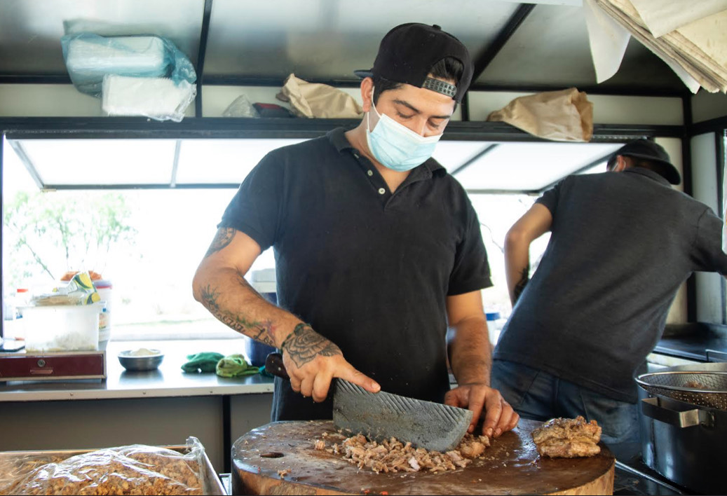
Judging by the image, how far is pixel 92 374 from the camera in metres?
3.18

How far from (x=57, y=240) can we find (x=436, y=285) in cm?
328

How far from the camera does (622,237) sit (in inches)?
104

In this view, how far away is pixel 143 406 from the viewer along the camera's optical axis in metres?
3.36

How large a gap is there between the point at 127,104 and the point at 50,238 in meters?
1.45

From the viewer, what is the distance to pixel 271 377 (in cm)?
333

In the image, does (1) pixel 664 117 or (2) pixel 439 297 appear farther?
(1) pixel 664 117

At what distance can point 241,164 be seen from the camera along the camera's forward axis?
12.9 ft

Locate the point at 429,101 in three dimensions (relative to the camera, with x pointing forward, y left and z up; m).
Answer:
(1.80, -0.18, 0.41)

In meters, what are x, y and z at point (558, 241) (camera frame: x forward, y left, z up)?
(2.79, -0.84, 0.03)

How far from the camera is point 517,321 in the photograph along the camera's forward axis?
9.01 ft

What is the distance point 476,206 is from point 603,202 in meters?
1.89

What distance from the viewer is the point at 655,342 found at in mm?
2701

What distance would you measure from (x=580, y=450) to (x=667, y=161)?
2026 millimetres

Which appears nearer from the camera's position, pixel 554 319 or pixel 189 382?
pixel 554 319

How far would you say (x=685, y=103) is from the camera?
432cm

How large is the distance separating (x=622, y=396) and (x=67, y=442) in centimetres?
270

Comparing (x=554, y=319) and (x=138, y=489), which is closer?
(x=138, y=489)

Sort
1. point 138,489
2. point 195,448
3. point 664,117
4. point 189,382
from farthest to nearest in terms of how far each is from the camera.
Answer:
point 664,117, point 189,382, point 195,448, point 138,489

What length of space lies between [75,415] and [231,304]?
7.22 ft

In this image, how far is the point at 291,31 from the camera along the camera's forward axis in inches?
130

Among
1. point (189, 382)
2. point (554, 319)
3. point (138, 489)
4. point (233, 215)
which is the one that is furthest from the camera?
point (189, 382)

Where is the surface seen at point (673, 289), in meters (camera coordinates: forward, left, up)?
(2.68, -1.29, -0.17)
